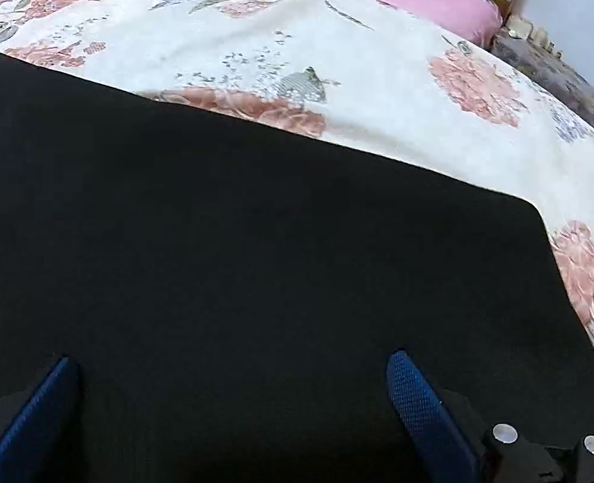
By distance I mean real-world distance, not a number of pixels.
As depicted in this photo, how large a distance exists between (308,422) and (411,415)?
1.17 inches

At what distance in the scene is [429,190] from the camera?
0.529 ft

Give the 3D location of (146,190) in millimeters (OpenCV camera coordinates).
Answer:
(-58, -20, 134)

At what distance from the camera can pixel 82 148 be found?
0.466 ft

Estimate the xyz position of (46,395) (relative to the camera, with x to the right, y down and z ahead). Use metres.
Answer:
(-0.062, 0.039, 0.071)

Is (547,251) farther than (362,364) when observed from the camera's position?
Yes

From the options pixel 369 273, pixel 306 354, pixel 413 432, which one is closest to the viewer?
pixel 413 432

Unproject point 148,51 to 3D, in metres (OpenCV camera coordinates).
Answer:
(-0.105, -0.144, 0.233)

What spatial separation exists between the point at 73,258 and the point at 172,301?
1.61 inches

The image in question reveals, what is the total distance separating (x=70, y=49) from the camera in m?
0.239

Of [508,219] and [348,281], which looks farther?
[508,219]

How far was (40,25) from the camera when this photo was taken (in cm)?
27.3

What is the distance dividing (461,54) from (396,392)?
1.057 feet

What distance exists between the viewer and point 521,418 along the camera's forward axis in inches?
4.13

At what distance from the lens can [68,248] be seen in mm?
115

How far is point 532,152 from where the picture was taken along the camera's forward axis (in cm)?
22.7

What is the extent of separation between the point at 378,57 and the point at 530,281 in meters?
0.202

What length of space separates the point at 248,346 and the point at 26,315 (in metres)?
0.076

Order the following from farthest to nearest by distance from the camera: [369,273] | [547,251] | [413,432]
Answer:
[547,251], [369,273], [413,432]

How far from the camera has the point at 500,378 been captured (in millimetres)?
114

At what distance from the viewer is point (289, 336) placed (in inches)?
4.40

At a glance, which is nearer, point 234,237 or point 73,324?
point 73,324

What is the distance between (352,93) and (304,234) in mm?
134
